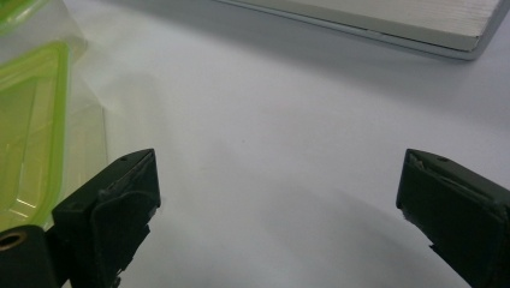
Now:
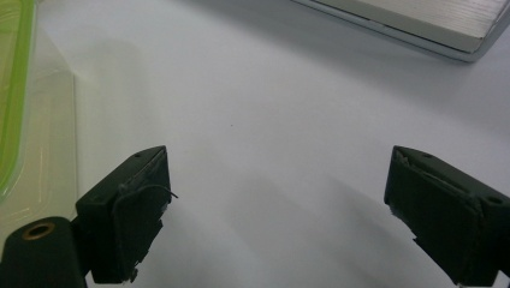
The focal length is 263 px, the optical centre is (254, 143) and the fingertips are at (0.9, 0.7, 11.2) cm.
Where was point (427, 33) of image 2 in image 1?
[424, 36]
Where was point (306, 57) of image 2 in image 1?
[308, 70]
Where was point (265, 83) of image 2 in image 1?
[271, 98]
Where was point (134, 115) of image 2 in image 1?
[155, 136]
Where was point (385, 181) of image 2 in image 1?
[397, 185]
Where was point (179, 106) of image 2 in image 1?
[195, 123]
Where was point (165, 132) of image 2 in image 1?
[183, 148]
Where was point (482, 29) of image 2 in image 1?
[478, 27]
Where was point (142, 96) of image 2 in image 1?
[162, 119]
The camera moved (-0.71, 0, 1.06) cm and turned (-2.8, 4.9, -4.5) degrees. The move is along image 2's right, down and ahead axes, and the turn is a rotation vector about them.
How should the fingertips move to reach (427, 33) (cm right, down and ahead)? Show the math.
In image 1: (424, 36)
Lens distortion: small
Without the rotation = (424, 36) rotated by (2.8, -4.9, 4.5) degrees = (405, 39)
Shift in x = 405 - 427 = -22 px
Pixels from centre = 405 - 254 = 151 px
Depth = (focal length × move right - pixels from centre × move ahead) / shift = (263 × (-0.71) - 151 × 1.06) / (-22) = (-186.73 - 160.06) / (-22) = -346.79 / (-22) = 15.8 cm
Right of the camera ≈ 10.5 cm
Down from the camera ≈ -6.8 cm
From the fingertips = (right, down, depth) - fingertips = (10.5, -6.8, 15.8) - (0.9, 0.7, 11.2) = (9.6, -7.5, 4.6) cm
Would closing now pinch that exact spot? no
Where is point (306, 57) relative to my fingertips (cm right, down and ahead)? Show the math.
In image 1: (308, 70)
Lens distortion: small
Without the rotation = (308, 70) rotated by (2.8, -4.9, 4.5) degrees = (292, 61)
Shift in x = 292 - 306 = -14 px
Pixels from centre = 292 - 254 = 38 px
Depth = (focal length × move right - pixels from centre × move ahead) / shift = (263 × (-0.71) - 38 × 1.06) / (-14) = (-186.73 - 40.28) / (-14) = -227.01 / (-14) = 16.2 cm
Right of the camera = (x - centre x) × depth / focal length = (306 - 254) × 16.2 / 263 = 3.2 cm
Down from the camera = (y - centre y) × depth / focal length = (57 - 143) × 16.2 / 263 = -5.3 cm
From the fingertips = (right, down, depth) - fingertips = (3.2, -5.3, 16.2) - (0.9, 0.7, 11.2) = (2.3, -6.0, 5.0) cm
Would closing now pinch that exact spot? no
